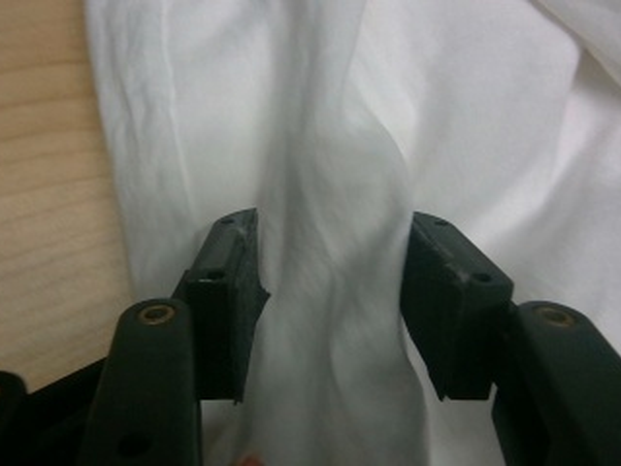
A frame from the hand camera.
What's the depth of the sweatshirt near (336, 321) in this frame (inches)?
Approximately 3.7 in.
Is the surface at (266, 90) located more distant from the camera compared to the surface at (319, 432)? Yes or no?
yes
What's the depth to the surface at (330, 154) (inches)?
About 4.1 in from the camera.
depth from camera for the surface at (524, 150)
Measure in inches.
Depth: 5.3 in.
